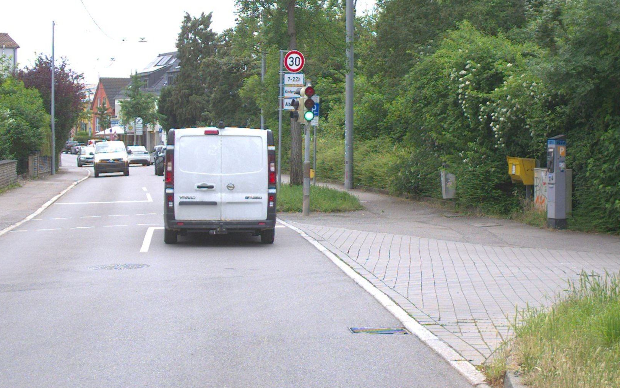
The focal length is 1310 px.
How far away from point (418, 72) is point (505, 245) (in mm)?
12276

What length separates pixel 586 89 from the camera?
2528 centimetres

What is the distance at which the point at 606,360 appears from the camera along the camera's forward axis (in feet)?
27.3

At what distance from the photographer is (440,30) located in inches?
1414

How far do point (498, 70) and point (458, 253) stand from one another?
29.7 feet

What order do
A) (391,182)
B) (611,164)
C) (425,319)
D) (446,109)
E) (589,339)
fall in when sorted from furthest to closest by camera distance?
1. (391,182)
2. (446,109)
3. (611,164)
4. (425,319)
5. (589,339)

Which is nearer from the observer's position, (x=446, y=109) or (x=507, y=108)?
(x=507, y=108)

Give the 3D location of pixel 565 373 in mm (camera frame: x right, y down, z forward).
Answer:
(1610, 1119, 8282)

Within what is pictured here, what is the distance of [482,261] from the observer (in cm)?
2004

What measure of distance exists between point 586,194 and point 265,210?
34.4ft

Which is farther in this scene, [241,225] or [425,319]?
[241,225]

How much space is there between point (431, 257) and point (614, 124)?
767cm

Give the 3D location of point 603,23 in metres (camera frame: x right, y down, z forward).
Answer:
(5.80, -3.34, 25.98)

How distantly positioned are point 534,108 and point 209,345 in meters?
18.5

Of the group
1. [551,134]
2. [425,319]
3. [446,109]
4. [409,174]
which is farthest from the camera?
[409,174]

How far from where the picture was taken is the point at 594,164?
88.3 feet

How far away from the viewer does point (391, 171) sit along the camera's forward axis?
41310 mm

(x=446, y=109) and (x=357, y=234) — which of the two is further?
(x=446, y=109)

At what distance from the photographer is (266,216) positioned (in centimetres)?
2075

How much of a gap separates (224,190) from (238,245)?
4.88 ft

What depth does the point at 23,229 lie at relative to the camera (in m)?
26.1

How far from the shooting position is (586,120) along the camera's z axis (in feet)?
90.7

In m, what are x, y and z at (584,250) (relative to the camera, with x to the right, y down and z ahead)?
(4.82, 0.99, 23.05)
